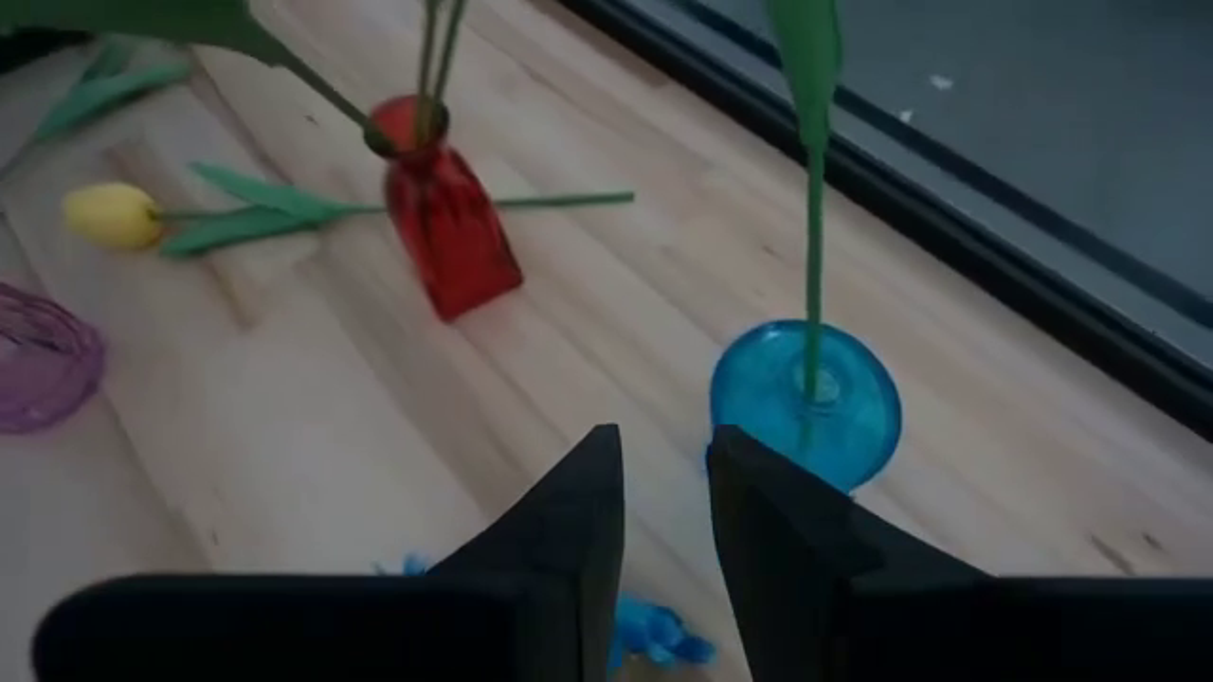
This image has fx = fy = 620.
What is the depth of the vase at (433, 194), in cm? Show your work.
Physical size ≈ 11.3 cm
Endpoints: (389, 103), (486, 302)
Size in the image = √((486 − 389)² + (302 − 103)²) = 221 px
Depth = focal length × physical size / size in the image = 620 × 11.3 / 221 = 31.7 cm
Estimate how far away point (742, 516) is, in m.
0.09
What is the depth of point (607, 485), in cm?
7.9
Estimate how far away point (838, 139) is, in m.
0.37
